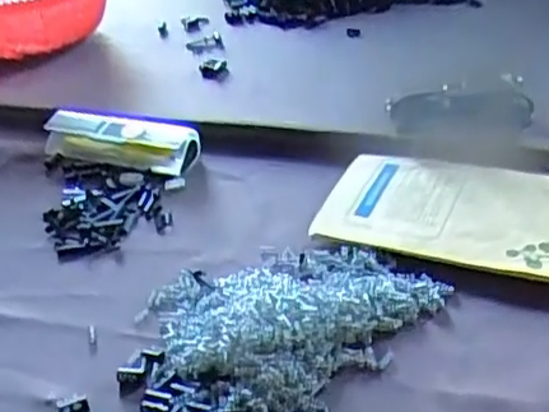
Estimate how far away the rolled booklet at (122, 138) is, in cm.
70.4
